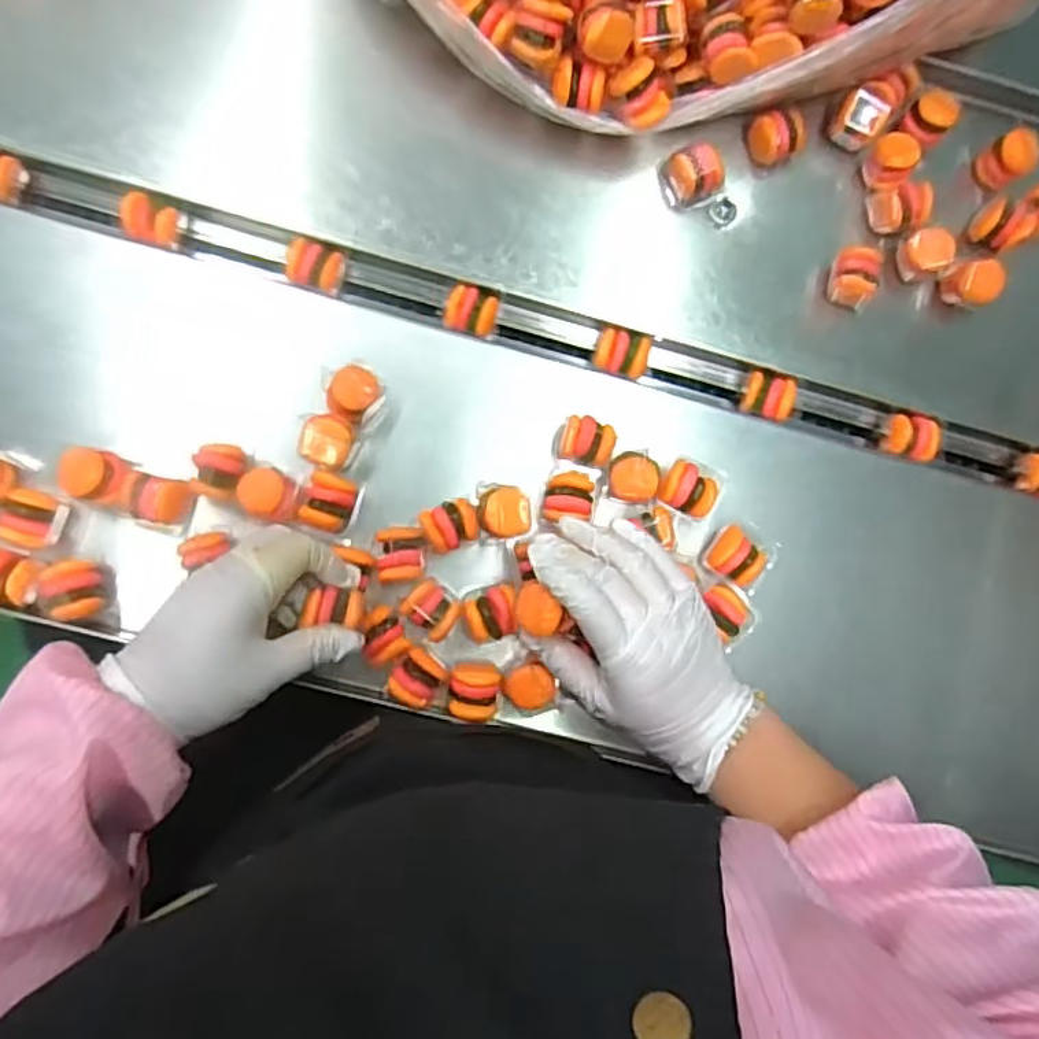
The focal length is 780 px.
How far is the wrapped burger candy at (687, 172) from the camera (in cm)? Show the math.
Opposite edges: (691, 144), (691, 208)
Physical span ~ 4.2 cm
Span in pixels = 208 - 144 = 64 px
Distance from the camera = focal length * physical span / span in pixels = 780 * 4.2 / 64 = 51.2 cm
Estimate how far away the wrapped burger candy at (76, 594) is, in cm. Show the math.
Opposite edges: (35, 590), (106, 590)
Physical span ~ 4.0 cm
Span in pixels = 106 - 35 = 71 px
Distance from the camera = focal length * physical span / span in pixels = 780 * 4.0 / 71 = 43.9 cm
